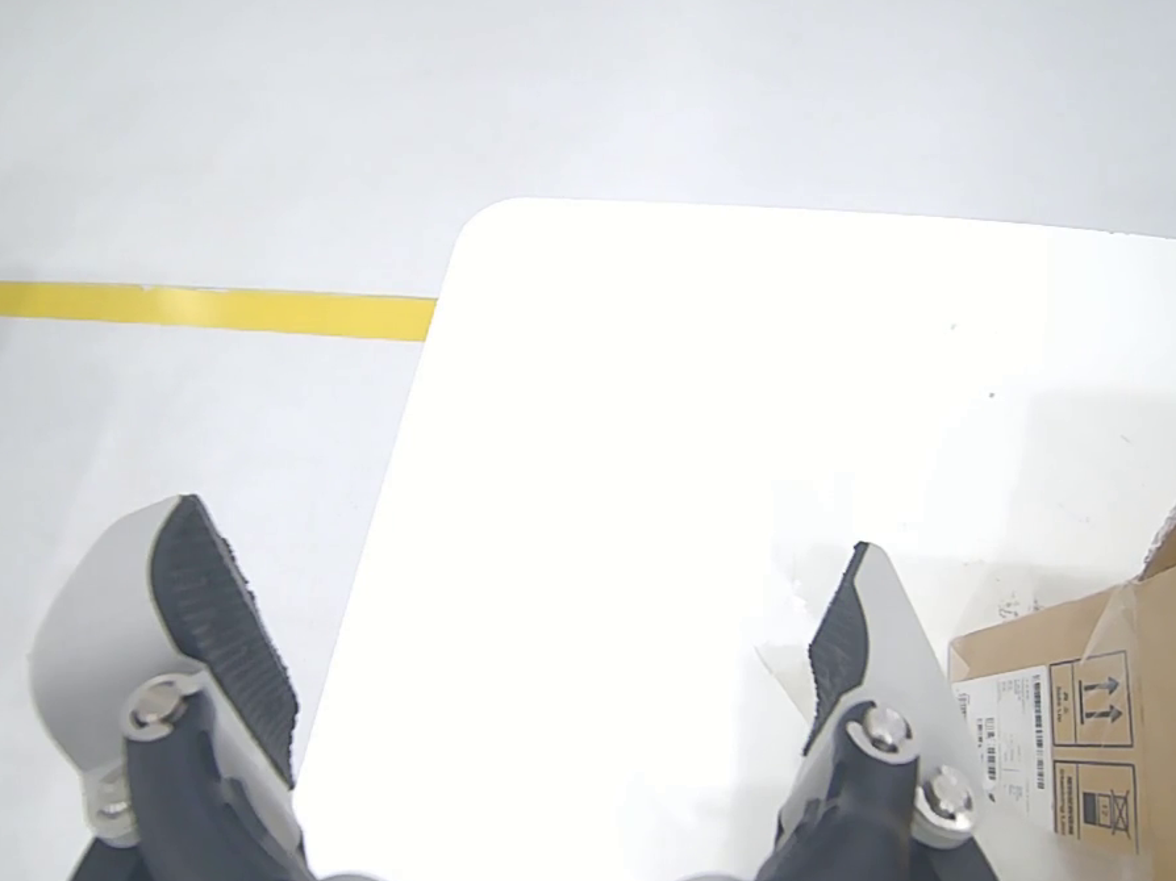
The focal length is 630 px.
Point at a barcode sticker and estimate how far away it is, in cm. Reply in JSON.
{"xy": [1001, 712], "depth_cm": 28.5}
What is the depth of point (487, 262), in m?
0.495
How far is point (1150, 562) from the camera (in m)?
0.198
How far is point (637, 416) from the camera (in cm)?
43.2
